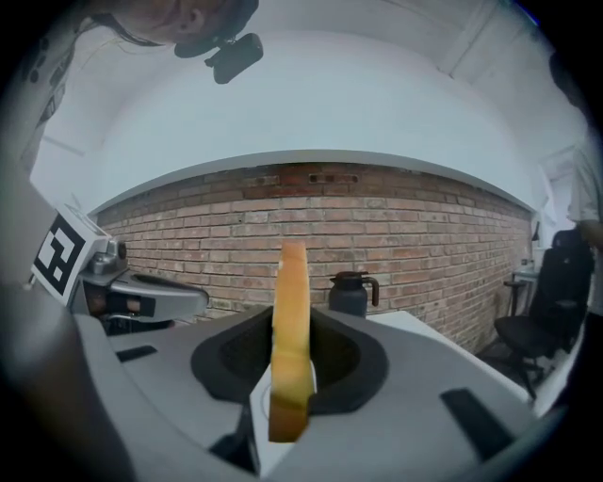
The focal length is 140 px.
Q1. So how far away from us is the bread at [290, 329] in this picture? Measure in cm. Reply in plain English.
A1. From the viewpoint of this photo, the bread at [290, 329] is 7.4 cm away.

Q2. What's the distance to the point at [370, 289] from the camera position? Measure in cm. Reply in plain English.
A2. The range from the camera to the point at [370, 289] is 53.7 cm.

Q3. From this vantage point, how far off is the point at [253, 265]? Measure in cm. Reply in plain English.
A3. Looking through the camera, the point at [253, 265] is about 59.3 cm away.

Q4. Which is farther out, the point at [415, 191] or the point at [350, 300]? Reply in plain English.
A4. Between the point at [415, 191] and the point at [350, 300], the object deeper in the scene is the point at [415, 191].

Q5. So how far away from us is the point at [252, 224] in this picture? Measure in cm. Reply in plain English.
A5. The picture puts the point at [252, 224] at a depth of 59.9 cm.

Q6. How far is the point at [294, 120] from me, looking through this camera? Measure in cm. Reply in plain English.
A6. The distance between the lens and the point at [294, 120] is 46.8 cm.

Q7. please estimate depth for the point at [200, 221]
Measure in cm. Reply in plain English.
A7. The distance from the camera to the point at [200, 221] comes out to 61.2 cm.

